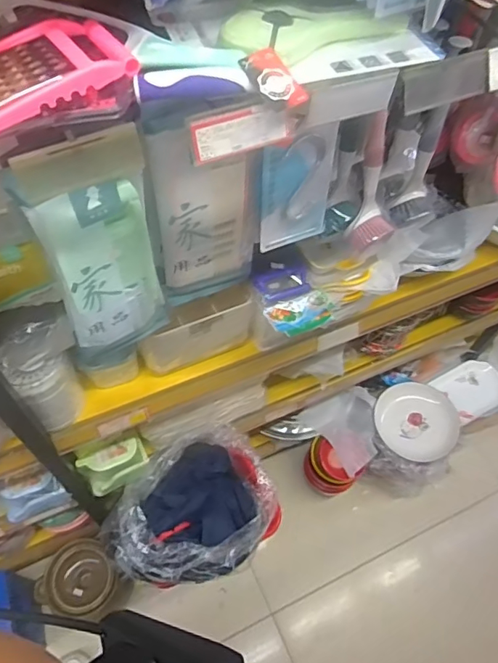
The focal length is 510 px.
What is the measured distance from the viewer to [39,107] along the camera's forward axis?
0.401 meters

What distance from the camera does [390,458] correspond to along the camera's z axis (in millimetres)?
1410

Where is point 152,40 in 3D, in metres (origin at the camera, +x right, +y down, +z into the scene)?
(-0.089, -0.270, 0.469)

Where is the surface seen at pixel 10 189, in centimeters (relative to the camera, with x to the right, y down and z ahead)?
(-21.4, -12.7, 45.3)

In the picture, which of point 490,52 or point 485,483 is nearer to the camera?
point 490,52

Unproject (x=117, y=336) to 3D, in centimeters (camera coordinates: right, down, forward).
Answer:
(-18.0, 0.7, 69.5)

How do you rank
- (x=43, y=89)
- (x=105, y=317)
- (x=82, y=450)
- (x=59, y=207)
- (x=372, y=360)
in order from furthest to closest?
(x=372, y=360) > (x=82, y=450) > (x=105, y=317) > (x=59, y=207) > (x=43, y=89)

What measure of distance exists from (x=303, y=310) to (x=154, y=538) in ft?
1.709

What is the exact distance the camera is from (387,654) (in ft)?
4.481

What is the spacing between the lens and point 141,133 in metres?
0.521

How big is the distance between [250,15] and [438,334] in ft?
3.671

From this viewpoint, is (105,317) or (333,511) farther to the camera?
(333,511)

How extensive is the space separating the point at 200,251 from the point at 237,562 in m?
0.629

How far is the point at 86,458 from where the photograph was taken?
1016 millimetres

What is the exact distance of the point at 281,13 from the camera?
1.564 feet

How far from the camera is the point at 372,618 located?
4.644 ft

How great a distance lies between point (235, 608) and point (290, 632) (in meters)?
0.159

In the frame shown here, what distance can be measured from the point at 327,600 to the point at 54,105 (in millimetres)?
1432

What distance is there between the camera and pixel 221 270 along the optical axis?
2.500 ft

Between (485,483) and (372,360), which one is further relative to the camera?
(485,483)

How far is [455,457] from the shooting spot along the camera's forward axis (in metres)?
1.643

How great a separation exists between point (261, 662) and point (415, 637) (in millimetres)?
433

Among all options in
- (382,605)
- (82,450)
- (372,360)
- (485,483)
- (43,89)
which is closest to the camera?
(43,89)
